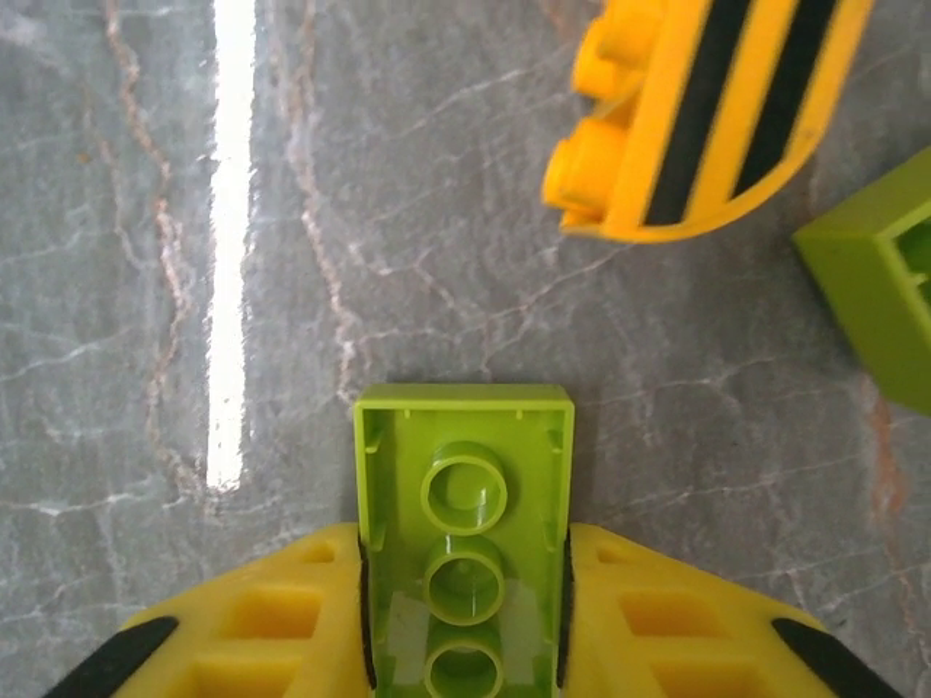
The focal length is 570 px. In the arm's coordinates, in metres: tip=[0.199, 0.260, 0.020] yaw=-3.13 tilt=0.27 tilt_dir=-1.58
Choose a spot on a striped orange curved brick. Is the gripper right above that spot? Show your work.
Striped orange curved brick: pixel (712, 102)
Where the gripper would land: (473, 557)
Offset right in the picture: about 0.024 m
Offset up in the picture: about 0.065 m
Picture right, in the arm's axes = (cos(yaw), sin(yaw)) = (cos(-3.13), sin(-3.13)) = (-1.000, -0.012)
Picture up, in the arm's axes = (-sin(yaw), cos(yaw)) = (0.012, -1.000)
Move = offset right * picture right + offset up * picture up = 0.024 * (-1.000, -0.012) + 0.065 * (0.012, -1.000) = (-0.023, -0.065) m
New position = tip + move = (0.199, 0.260) + (-0.023, -0.065) = (0.176, 0.195) m
Distance to move = sqrt((-0.023)^2 + (-0.065)^2) = 0.069 m
Lined up (within 0.02 m)? 0.069 >= 0.02, so no
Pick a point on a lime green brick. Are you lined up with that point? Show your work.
Lime green brick: pixel (466, 487)
Where the gripper would land: (473, 557)
Offset right in the picture: about -0.001 m
Offset up in the picture: about 0.014 m
Picture right, in the arm's axes = (cos(yaw), sin(yaw)) = (cos(-3.13), sin(-3.13)) = (-1.000, -0.012)
Picture up, in the arm's axes = (-sin(yaw), cos(yaw)) = (0.012, -1.000)
Move = offset right * picture right + offset up * picture up = -0.001 * (-1.000, -0.012) + 0.014 * (0.012, -1.000) = (0.001, -0.014) m
New position = tip + move = (0.199, 0.260) + (0.001, -0.014) = (0.200, 0.246) m
Distance to move = sqrt(0.001^2 + (-0.014)^2) = 0.014 m
Lined up (within 0.02 m)? 0.014 < 0.02, so yes
